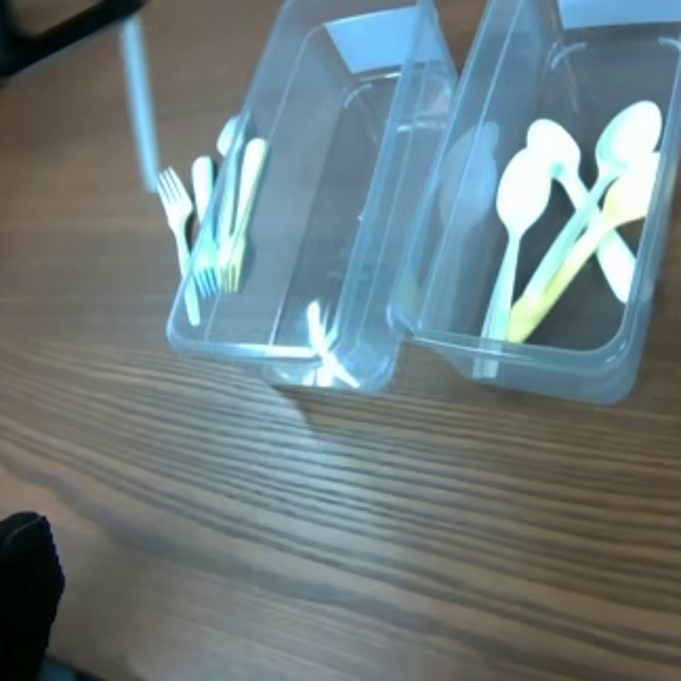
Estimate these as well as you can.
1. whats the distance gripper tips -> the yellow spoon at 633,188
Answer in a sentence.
The gap between the jaw tips and the yellow spoon at 633,188 is about 39.8 cm.
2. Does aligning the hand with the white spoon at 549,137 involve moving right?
yes
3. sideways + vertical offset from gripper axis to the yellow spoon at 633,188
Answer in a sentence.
Aligning the claw with the yellow spoon at 633,188 in the end effector's frame takes 15.8 cm right and 4.6 cm down.
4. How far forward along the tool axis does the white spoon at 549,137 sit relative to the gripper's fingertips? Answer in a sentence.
The fingertips would come level with the white spoon at 549,137 after a forward move of 42.2 cm.
